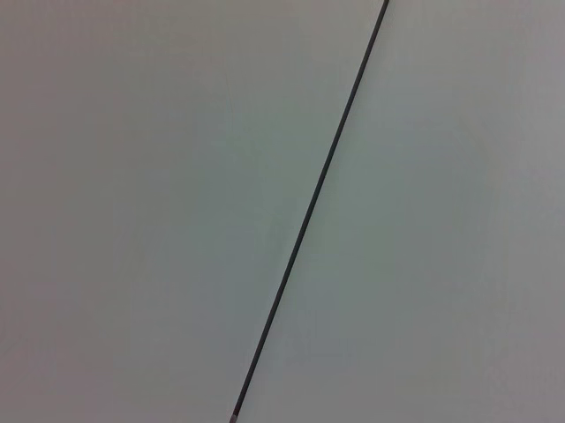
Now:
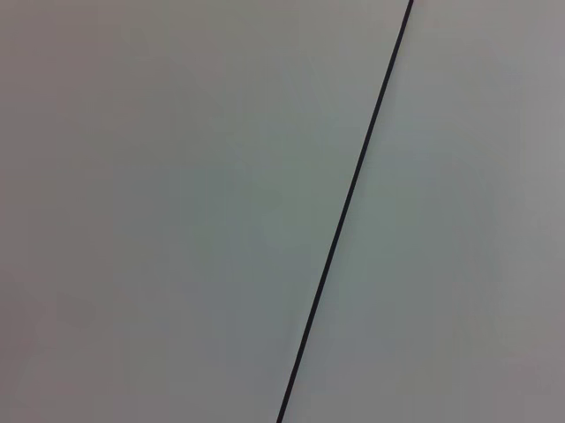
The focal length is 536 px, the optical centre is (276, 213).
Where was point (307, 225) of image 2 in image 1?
[301, 147]
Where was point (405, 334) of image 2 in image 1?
[393, 257]
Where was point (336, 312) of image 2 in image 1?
[326, 234]
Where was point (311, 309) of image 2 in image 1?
[300, 230]
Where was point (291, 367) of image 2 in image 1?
[279, 283]
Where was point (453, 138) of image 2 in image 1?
[454, 65]
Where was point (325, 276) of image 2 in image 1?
[316, 198]
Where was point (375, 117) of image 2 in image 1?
[375, 41]
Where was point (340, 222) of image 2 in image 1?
[334, 146]
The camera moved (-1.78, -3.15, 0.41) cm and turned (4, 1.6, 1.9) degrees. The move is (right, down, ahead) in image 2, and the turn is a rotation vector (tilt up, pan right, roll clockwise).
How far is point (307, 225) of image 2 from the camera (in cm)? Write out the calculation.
In image 1: (301, 147)
Lens distortion: small
With the camera's turn undone = (301, 147) rotated by (-4, -1.6, -1.9) degrees = (284, 184)
Shift in y = 184 - 225 = -41 px
Pixels from centre = 184 - 213 = -29 px
Depth = (focal length * move down - pixels from centre * move ahead) / shift = (536 * (-3.15) - (-29) * 0.41) / (-41) = (-1688.4 - (-11.89)) / (-41) = -1676.51 / (-41) = 40.9 cm
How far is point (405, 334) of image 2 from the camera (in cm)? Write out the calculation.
In image 1: (393, 257)
Lens distortion: small
With the camera's turn undone = (393, 257) rotated by (-4, -1.6, -1.9) degrees = (380, 291)
Shift in y = 291 - 334 = -43 px
Pixels from centre = 291 - 213 = 78 px
Depth = (focal length * move down - pixels from centre * move ahead) / shift = (536 * (-3.15) - 78 * 0.41) / (-43) = (-1688.4 - 31.98) / (-43) = -1720.38 / (-43) = 40.0 cm
